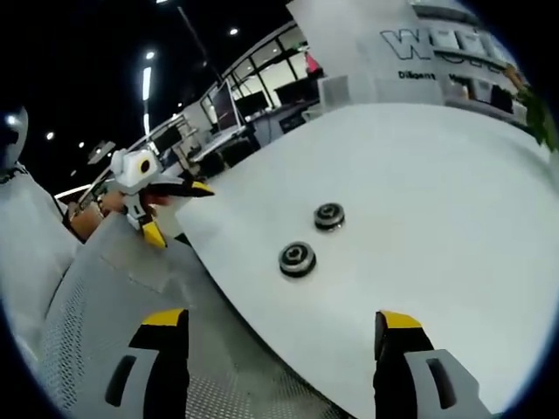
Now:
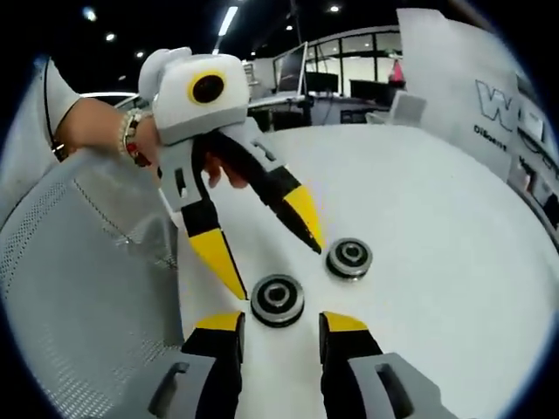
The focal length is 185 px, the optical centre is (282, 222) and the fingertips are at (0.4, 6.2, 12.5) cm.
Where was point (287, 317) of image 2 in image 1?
[306, 261]
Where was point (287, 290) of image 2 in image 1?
[300, 248]
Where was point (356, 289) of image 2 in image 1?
[342, 231]
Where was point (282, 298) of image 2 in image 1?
[298, 254]
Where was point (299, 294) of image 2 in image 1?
[307, 248]
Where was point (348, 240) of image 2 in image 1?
[322, 206]
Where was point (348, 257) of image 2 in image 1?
[326, 214]
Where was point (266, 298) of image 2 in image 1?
[289, 258]
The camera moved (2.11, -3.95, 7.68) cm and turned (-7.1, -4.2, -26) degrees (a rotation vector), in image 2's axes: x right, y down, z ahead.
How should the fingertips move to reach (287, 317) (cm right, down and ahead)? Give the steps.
Match in image 1: (306, 261)
Lens distortion: too large to triangulate
Depth ≈ 12.2 cm
Right of the camera ≈ 0.4 cm
Down from the camera ≈ 7.0 cm
Offset = (right, down, depth) − fingertips = (0.4, 7.0, 12.2) − (0.4, 6.2, 12.5) = (0.0, 0.8, -0.3) cm
If I closed now, would that point be between the fingertips? yes
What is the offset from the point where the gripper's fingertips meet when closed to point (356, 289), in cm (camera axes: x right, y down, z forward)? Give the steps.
Match in image 1: (342, 231)
Lens distortion: too large to triangulate
Depth ≈ 15.1 cm
Right of the camera ≈ 6.8 cm
Down from the camera ≈ 6.1 cm
Offset = (right, down, depth) − fingertips = (6.8, 6.1, 15.1) − (0.4, 6.2, 12.5) = (6.4, -0.1, 2.6) cm
If I closed now, would that point be between the fingertips? no
